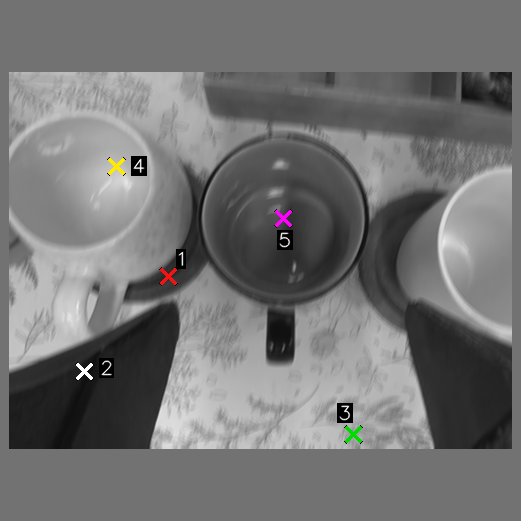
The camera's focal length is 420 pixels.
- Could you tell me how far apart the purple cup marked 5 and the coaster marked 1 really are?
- 8.9 centimeters
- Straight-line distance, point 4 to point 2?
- 21.5 centimeters
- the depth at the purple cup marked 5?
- 29.6 centimeters
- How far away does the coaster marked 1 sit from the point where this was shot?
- 29.3 centimeters
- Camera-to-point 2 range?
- 8.9 centimeters
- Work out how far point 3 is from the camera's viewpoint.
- 28.8 centimeters
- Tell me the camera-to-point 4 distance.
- 27.8 centimeters
